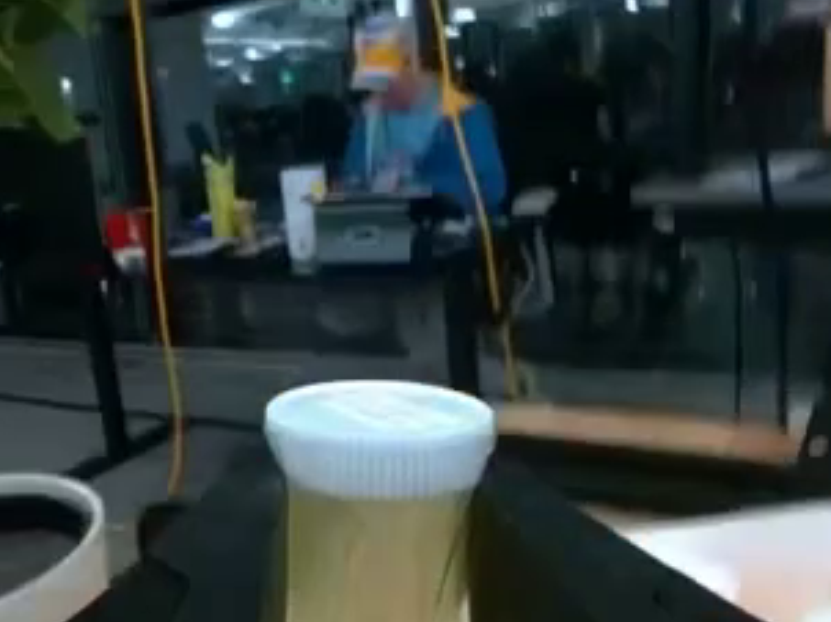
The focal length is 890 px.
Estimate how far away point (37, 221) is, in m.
2.620
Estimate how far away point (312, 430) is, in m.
0.097
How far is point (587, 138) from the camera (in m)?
2.760
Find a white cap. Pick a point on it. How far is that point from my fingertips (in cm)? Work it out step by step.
Where the fingertips would meet: pixel (390, 501), depth ≈ 11.0 cm
White cap: pixel (375, 441), depth ≈ 9.6 cm
Ahead = object depth − fingertip depth = 9.6 − 11.0 = -1.4 cm
Right of the fingertips ≈ -0.3 cm
Down from the fingertips ≈ -0.9 cm
Total distance = √(ahead² + right² + down²) = √((-1.4)² + (-0.3)² + (-0.9)²) = 1.7 cm
